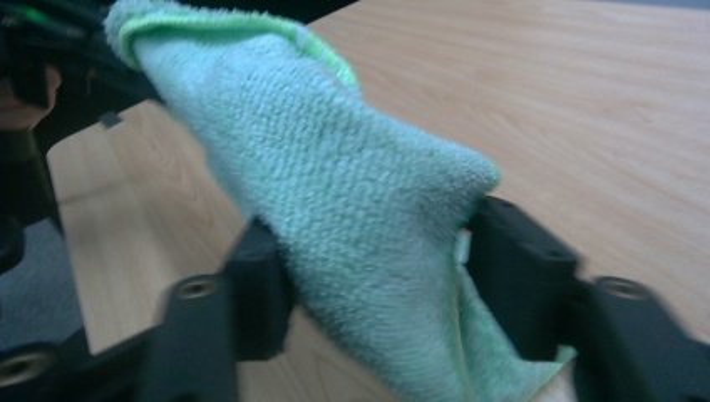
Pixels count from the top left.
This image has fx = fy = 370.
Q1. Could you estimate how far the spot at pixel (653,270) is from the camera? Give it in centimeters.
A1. 19 centimeters

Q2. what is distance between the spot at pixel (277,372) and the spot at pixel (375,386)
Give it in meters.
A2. 0.05 meters

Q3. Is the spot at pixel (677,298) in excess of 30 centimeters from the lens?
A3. No

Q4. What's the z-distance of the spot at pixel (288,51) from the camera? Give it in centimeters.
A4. 10 centimeters

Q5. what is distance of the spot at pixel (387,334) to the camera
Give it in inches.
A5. 3 inches

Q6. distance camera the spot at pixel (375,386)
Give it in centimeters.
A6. 17 centimeters

